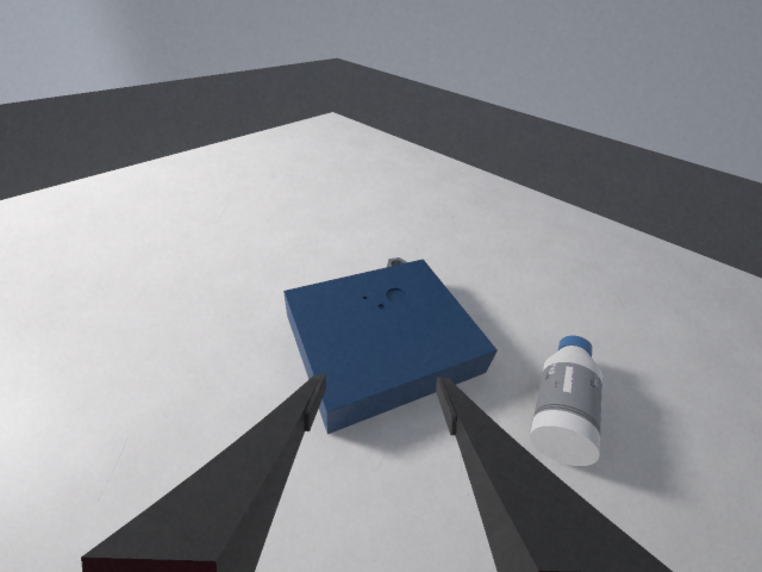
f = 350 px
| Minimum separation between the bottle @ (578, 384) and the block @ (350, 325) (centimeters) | 4.6 cm |
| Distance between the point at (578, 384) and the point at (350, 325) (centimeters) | 20.2 cm |
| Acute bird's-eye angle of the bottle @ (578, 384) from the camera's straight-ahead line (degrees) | 23 deg |
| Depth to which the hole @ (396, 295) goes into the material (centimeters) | 0.3 cm |
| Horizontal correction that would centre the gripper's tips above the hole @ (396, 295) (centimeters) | 17.5 cm |
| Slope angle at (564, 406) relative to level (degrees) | 24 deg |
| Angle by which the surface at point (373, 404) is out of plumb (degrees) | 0 deg |
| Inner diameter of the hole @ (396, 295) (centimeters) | 2.2 cm |
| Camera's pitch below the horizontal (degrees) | 43 deg |
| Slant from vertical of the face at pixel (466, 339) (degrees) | 90 deg |
